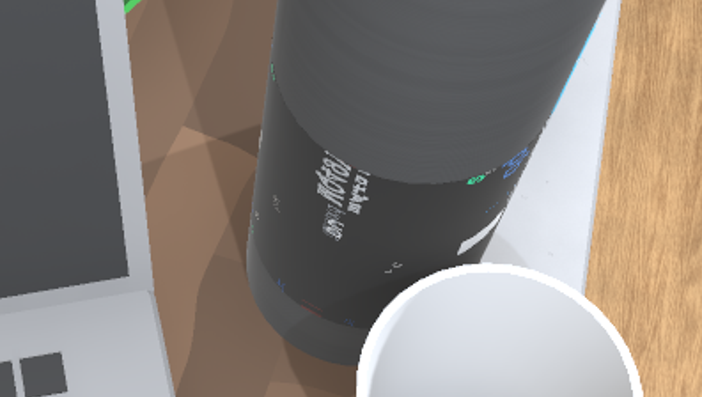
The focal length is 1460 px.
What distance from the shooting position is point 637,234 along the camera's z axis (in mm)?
1470

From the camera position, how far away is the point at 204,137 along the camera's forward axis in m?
0.605

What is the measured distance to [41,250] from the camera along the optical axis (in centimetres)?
53.1

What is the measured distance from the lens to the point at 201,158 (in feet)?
1.971

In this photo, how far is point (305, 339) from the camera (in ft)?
1.824

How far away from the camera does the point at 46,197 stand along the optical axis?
515 millimetres

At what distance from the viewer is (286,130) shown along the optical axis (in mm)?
447

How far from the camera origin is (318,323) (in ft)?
1.763

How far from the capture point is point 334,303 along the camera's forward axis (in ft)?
1.697
